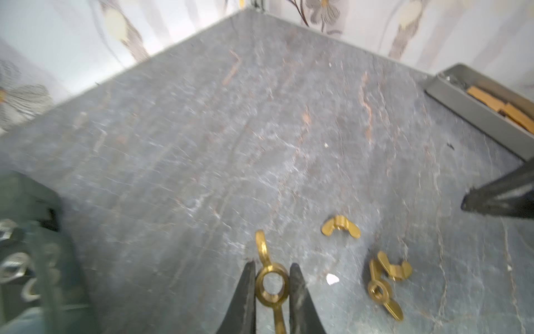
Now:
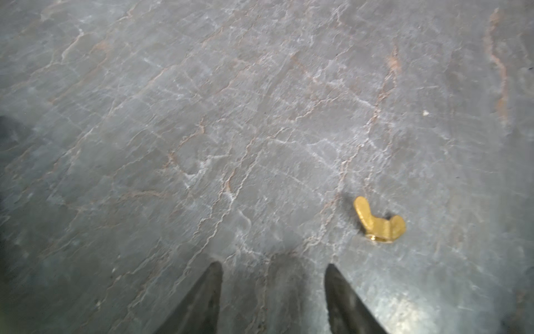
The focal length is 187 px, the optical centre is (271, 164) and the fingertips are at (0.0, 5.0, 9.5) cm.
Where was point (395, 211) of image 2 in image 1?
[311, 204]
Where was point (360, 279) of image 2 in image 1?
[294, 244]
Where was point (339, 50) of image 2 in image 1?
[273, 115]
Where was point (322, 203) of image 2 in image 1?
[270, 209]
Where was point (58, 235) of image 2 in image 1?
[118, 259]
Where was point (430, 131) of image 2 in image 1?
[329, 155]
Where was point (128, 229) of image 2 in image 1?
[159, 247]
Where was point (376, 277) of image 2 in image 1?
[303, 241]
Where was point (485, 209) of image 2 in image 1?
[360, 193]
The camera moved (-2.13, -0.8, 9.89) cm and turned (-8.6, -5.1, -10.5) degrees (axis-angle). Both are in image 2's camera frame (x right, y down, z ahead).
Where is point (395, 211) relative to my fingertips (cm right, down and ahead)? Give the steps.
Match in image 1: (311, 204)
Lens distortion: small
With the camera's turn undone = (311, 204) rotated by (8.6, 5.1, 10.5) degrees = (322, 184)
Disparity in x = 322 - 395 = -73 px
Pixels from centre = 322 - 271 = 51 px
Depth = (focal length * move right - pixels from centre * move ahead) / disparity = (187 * (-2.13) - 51 * 9.89) / (-73) = (-398.31 - 504.39) / (-73) = -902.7 / (-73) = 12.4 cm
Right of the camera: about 8.3 cm
Down from the camera: about 2.9 cm
From the fingertips = (right, down, depth) - fingertips = (8.3, 2.9, 12.4) - (0.0, 5.0, 9.5) = (8.3, -2.1, 2.9) cm
Would closing now pinch that exact spot? no
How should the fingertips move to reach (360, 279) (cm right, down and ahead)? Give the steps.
Match in image 1: (294, 244)
Lens distortion: small
With the camera's turn undone = (294, 244) rotated by (8.6, 5.1, 10.5) degrees = (297, 218)
Disparity in x = 297 - 360 = -63 px
Pixels from centre = 297 - 271 = 26 px
Depth = (focal length * move right - pixels from centre * move ahead) / disparity = (187 * (-2.13) - 26 * 9.89) / (-63) = (-398.31 - 257.14) / (-63) = -655.45 / (-63) = 10.4 cm
Right of the camera: about 4.9 cm
Down from the camera: about 6.0 cm
From the fingertips = (right, down, depth) - fingertips = (4.9, 6.0, 10.4) - (0.0, 5.0, 9.5) = (4.9, 1.0, 0.9) cm
Would closing now pinch that exact spot? maybe
